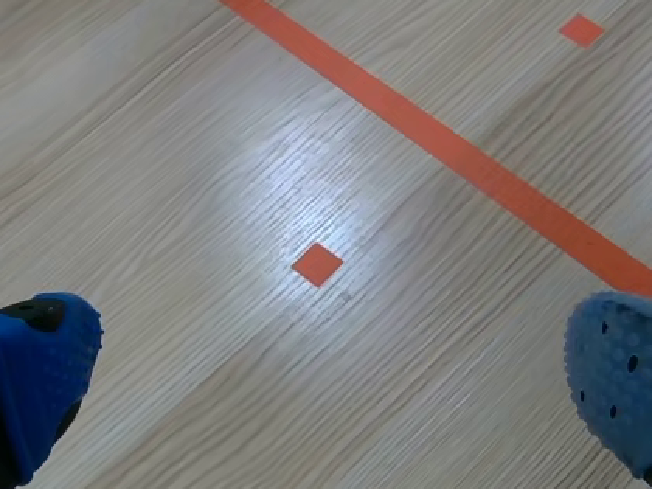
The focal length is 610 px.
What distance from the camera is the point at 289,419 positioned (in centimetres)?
28.7

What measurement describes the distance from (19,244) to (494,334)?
0.882 ft

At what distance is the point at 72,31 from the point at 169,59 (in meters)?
0.082

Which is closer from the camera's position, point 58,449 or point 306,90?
point 58,449

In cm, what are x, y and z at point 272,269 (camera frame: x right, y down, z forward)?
(-2.9, 1.4, 32.5)

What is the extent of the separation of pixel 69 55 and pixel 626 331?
1.355 ft

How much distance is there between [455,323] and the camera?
302 mm

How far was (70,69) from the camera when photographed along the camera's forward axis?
15.99 inches

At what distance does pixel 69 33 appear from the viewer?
16.60 inches

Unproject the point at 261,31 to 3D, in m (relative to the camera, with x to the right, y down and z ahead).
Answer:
(-0.042, -0.137, 0.404)

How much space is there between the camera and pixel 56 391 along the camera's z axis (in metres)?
0.091

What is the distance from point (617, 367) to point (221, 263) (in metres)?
0.256

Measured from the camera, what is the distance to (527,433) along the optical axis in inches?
10.84

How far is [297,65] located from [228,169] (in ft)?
0.273

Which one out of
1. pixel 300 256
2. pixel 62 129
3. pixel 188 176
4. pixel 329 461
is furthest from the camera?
pixel 62 129

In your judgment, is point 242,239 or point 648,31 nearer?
point 242,239

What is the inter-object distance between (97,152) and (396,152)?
0.594 ft

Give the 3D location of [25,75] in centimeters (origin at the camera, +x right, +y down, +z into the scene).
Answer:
(-20.4, -11.5, 40.8)

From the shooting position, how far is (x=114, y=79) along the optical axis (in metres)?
0.398

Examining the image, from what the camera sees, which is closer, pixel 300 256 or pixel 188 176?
pixel 300 256

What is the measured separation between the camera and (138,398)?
11.73 inches

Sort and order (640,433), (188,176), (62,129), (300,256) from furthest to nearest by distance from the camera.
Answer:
1. (62,129)
2. (188,176)
3. (300,256)
4. (640,433)

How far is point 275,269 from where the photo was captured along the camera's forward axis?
1.065 feet
